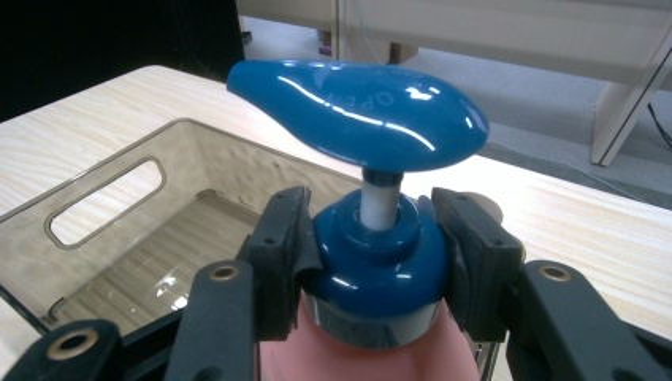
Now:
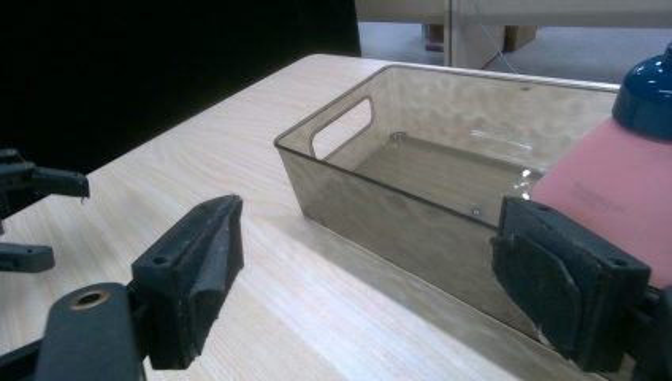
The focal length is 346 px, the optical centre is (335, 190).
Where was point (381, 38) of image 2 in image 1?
[276, 35]
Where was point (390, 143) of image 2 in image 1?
[195, 204]
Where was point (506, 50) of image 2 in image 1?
[391, 61]
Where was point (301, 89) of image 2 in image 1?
[119, 114]
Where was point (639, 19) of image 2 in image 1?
[491, 54]
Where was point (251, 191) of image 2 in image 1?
out of view
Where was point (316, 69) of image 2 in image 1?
[147, 86]
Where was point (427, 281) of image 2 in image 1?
out of view
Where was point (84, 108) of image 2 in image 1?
out of view
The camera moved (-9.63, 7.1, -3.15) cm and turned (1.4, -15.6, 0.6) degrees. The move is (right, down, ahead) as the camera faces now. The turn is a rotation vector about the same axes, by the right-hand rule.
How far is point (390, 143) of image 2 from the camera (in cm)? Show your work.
Same point in image 1: (195, 204)
Lens distortion: small
Without the rotation = (195, 204) rotated by (-1.4, 15.6, -0.6) degrees = (296, 212)
Shift in x = 296 − 390 = -94 px
Pixels from centre = 296 − 335 = -39 px
Depth = (focal length × move right − pixels from centre × move ahead) ÷ shift = (346 × (-9.63) − (-39) × (-3.15)) ÷ (-94) = (-3331.98 − 122.85) ÷ (-94) = -3454.83 ÷ (-94) = 36.8 cm
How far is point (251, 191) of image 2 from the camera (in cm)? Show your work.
Same point in image 1: out of view, so can't triangulate
Depth by eye ≈ 35.1 cm
